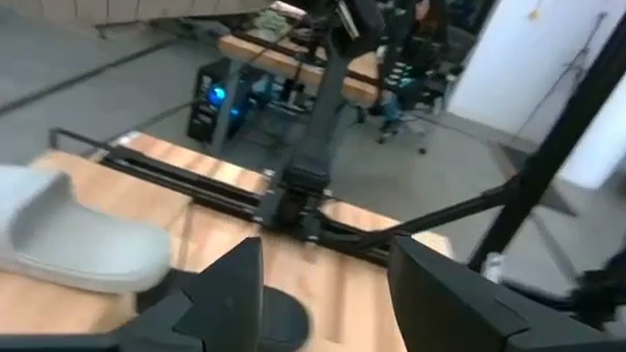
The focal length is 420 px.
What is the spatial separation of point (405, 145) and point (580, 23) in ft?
7.784

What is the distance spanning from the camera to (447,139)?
15.343 ft

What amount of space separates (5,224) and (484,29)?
520.8 cm

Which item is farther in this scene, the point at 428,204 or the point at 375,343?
the point at 428,204

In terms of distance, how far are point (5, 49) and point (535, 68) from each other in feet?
17.055

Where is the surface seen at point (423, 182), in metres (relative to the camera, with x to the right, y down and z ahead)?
(0.885, 0.054, 3.450)

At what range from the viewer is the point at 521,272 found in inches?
110.71

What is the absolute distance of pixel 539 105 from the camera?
4.980m

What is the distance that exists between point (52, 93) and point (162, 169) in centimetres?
251.0

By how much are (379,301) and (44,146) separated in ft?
7.320

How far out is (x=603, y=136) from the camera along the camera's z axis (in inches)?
175.85

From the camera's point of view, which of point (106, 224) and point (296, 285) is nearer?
point (106, 224)

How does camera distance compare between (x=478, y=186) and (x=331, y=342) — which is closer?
(x=331, y=342)

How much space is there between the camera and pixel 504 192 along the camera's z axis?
0.723 meters

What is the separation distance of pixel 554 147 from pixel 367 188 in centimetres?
236.7

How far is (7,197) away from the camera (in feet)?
1.166

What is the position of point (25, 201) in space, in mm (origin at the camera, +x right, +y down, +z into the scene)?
(-261, 23, 358)

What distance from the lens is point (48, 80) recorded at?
2.890 metres

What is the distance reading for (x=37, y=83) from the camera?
280.2 centimetres

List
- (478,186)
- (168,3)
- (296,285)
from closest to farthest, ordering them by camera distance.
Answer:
(168,3) → (296,285) → (478,186)

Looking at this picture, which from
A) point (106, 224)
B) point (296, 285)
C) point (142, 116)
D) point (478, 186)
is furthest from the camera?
point (478, 186)

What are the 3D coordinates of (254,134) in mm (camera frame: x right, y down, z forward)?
(-404, -279, 2828)

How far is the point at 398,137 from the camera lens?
4248 millimetres
